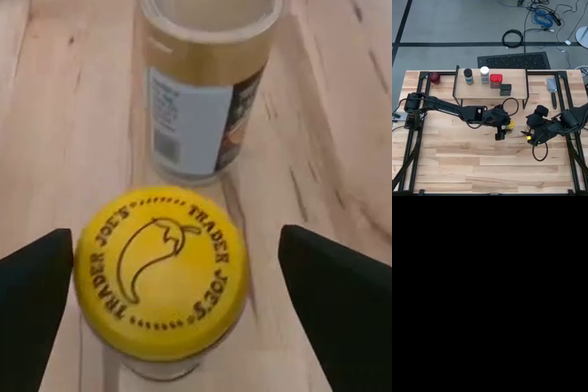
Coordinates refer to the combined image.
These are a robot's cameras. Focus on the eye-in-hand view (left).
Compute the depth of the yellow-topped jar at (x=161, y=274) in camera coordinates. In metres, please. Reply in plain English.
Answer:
Looks like 0.103 m.
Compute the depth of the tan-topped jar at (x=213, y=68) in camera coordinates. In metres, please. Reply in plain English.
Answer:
Looks like 0.158 m.
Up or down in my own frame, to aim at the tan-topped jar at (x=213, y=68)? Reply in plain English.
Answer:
Up, as the camera sees it.
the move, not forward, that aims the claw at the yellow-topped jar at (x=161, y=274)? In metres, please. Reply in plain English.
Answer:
Move the gripper 0.005 m to the left and 0.004 m down.
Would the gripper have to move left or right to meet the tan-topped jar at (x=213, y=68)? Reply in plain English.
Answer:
Looks like right.
